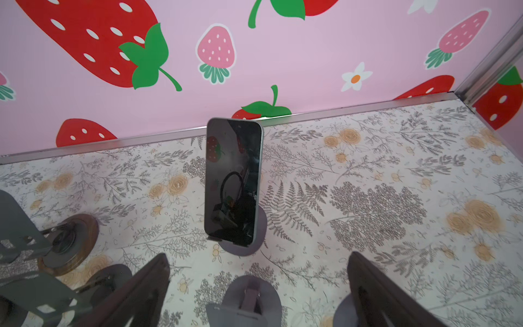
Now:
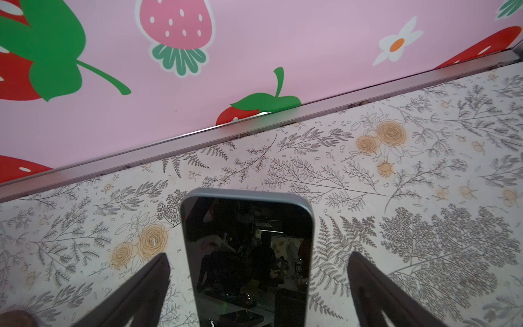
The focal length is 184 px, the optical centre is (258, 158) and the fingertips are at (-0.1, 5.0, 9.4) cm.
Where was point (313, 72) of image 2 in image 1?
[298, 91]
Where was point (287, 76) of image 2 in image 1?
[280, 92]
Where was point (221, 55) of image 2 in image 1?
[238, 73]
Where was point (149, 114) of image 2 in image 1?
[189, 106]
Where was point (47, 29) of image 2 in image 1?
[152, 50]
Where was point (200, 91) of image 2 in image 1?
[222, 95]
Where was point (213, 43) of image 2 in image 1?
[234, 66]
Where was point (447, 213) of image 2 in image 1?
[379, 188]
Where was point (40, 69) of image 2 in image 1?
[140, 71]
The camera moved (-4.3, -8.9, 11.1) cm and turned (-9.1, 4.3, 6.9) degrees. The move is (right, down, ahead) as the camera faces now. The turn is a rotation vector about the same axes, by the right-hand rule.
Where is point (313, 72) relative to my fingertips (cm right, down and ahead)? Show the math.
Match in image 1: (298, 91)
Lens distortion: small
With the camera's turn undone = (298, 91) rotated by (9.1, -4.3, -6.9) degrees = (276, 53)
Parallax in x = 276 - 313 = -37 px
Pixels from centre = 276 - 258 = 18 px
Depth = (focal length × move right - pixels from centre × move ahead) / parallax = (184 × (-4.3) - 18 × 11.1) / (-37) = (-791.2 - 199.8) / (-37) = -991 / (-37) = 26.8 cm
Right of the camera ≈ 8.0 cm
Down from the camera ≈ -11.7 cm
Offset = (right, down, depth) - fingertips = (8.0, -11.7, 26.8) - (-0.1, 5.0, 9.4) = (8.1, -16.7, 17.4) cm
Is that point where the fingertips would close? no
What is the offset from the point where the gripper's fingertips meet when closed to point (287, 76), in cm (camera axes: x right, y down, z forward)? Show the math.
Match in image 1: (280, 92)
Lens distortion: small
With the camera's turn undone = (280, 92) rotated by (9.1, -4.3, -6.9) degrees = (257, 56)
Parallax in x = 257 - 287 = -30 px
Pixels from centre = 257 - 258 = -1 px
Depth = (focal length × move right - pixels from centre × move ahead) / parallax = (184 × (-4.3) - (-1) × 11.1) / (-30) = (-791.2 - (-11.1)) / (-30) = -780.1 / (-30) = 26.0 cm
Right of the camera ≈ 4.1 cm
Down from the camera ≈ -10.9 cm
Offset = (right, down, depth) - fingertips = (4.1, -10.9, 26.0) - (-0.1, 5.0, 9.4) = (4.2, -15.9, 16.6) cm
Is that point where the fingertips would close? no
